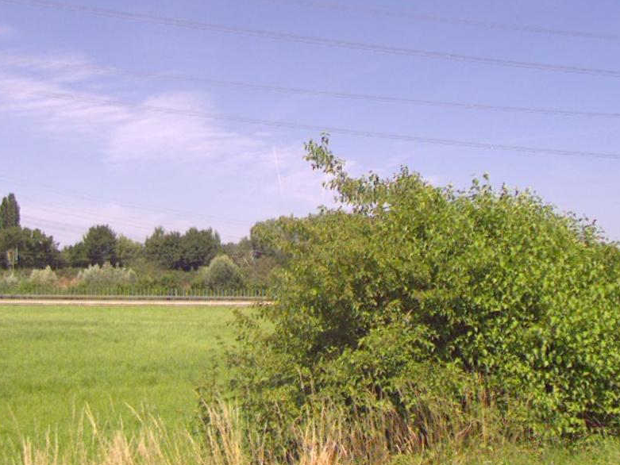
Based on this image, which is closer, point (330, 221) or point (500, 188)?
point (330, 221)

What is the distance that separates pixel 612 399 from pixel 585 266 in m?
1.77

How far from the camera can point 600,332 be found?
10.8 m

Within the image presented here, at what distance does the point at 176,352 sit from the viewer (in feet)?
109

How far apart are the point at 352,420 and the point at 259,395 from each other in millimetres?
1011

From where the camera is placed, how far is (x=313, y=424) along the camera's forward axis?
811 cm

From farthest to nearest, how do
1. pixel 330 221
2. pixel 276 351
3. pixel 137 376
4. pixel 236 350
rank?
pixel 137 376
pixel 330 221
pixel 276 351
pixel 236 350

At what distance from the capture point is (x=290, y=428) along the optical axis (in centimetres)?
924

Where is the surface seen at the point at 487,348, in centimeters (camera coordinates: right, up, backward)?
(189, -122, -882)

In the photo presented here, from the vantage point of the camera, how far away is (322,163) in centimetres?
1045

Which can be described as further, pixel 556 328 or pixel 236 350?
pixel 556 328

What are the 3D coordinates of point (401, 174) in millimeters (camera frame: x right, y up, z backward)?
(1376, 847, -12755)

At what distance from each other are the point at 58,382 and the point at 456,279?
49.6ft

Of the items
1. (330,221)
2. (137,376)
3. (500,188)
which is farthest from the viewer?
(137,376)

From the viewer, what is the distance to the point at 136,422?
16184 millimetres

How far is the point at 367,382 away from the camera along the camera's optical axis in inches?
309

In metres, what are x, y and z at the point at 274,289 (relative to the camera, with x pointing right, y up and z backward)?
(-0.42, -0.63, -9.22)

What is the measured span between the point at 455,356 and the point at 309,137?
3.28 m

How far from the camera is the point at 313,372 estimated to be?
28.5ft

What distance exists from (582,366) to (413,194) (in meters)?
3.01

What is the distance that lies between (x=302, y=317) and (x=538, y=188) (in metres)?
5.30

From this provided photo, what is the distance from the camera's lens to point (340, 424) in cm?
868

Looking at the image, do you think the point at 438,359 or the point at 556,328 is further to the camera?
the point at 556,328
